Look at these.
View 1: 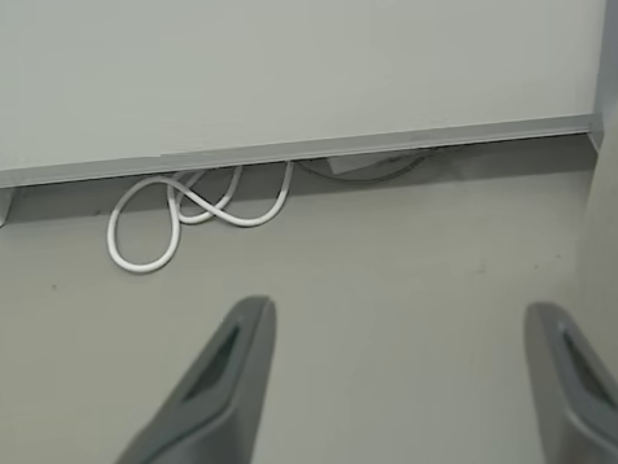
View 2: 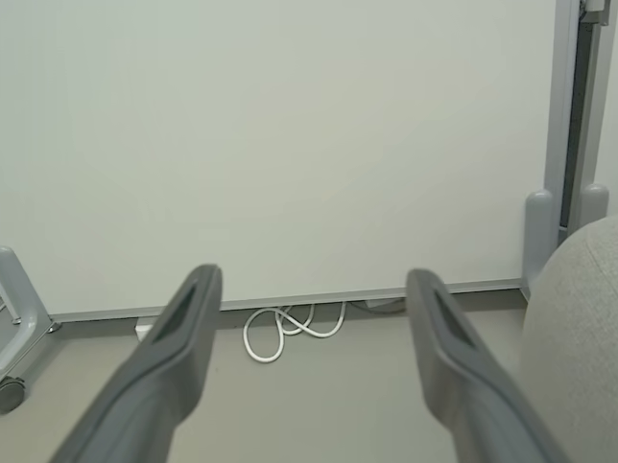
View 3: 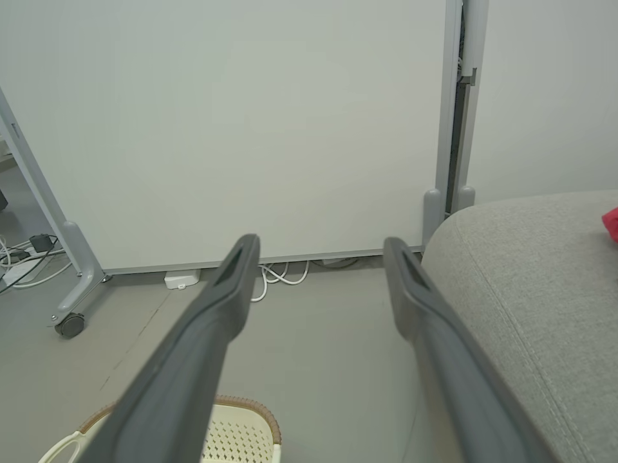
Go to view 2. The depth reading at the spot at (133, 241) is 34.0 in.
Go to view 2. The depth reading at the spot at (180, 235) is 33.3 in.
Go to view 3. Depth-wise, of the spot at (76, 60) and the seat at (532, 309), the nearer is the seat at (532, 309).
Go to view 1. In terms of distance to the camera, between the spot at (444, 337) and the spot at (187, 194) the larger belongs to the spot at (187, 194).
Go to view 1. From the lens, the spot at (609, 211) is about 10.8 in away.
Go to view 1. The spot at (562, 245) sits 23.1 in from the camera.
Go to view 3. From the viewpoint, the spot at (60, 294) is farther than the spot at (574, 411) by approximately 32.2 in.
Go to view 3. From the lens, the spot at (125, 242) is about 35.5 in away.
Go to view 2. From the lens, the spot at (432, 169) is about 28.9 in away.
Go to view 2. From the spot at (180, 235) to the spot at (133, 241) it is 3.6 in.
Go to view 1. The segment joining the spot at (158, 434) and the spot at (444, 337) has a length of 18.7 in.
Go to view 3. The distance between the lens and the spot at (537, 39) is 22.7 in.
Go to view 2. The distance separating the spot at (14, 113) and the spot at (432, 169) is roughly 26.6 in.
